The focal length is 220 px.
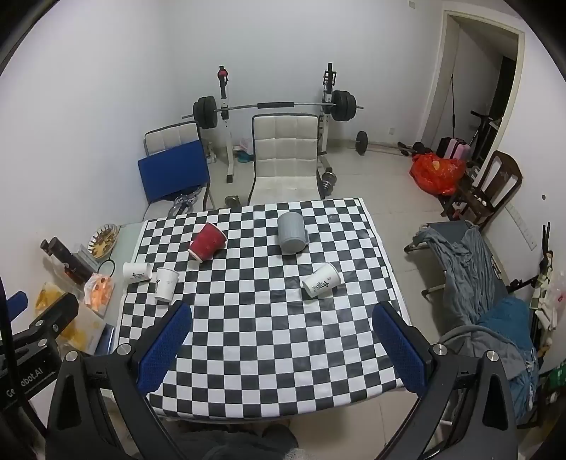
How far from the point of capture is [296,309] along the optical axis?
590 mm

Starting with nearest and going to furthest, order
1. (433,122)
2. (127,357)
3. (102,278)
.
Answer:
(127,357), (102,278), (433,122)

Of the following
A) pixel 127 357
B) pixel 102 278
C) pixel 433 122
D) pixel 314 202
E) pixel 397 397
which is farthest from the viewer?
pixel 433 122

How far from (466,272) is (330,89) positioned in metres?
2.002

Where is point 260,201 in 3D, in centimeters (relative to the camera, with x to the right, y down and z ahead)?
(-12.5, -23.1, 130.2)

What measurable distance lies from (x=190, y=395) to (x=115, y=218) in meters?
0.979

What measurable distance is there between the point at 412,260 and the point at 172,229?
1669 mm

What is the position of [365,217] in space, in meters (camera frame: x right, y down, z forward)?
(0.328, -0.089, 0.800)

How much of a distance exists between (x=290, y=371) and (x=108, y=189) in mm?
1165

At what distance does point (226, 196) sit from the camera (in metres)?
1.974

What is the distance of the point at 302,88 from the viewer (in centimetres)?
193.5

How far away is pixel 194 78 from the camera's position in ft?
5.386

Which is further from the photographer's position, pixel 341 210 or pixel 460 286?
pixel 460 286

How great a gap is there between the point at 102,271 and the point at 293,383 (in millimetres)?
801

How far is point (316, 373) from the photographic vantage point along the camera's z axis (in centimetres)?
47.8

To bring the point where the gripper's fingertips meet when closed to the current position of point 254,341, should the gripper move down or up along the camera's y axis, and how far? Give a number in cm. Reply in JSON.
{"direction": "down", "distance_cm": 23.3}

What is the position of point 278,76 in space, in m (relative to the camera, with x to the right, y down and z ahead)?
(-0.027, -1.686, 1.798)

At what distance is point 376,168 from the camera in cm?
230.3

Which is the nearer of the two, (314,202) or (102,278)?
(102,278)

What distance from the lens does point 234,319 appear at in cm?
57.1

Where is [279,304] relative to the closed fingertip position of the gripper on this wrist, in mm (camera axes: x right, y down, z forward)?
(-6, 144, 471)

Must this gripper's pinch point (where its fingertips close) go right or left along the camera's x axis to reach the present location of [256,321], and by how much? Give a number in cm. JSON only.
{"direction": "left", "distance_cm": 6.7}

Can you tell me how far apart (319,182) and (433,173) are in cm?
145.8

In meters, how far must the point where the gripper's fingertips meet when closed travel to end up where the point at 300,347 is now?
0.466

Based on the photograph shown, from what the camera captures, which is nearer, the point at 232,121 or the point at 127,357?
the point at 127,357

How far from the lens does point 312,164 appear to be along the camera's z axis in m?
1.380

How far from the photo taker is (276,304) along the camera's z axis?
59.8 centimetres
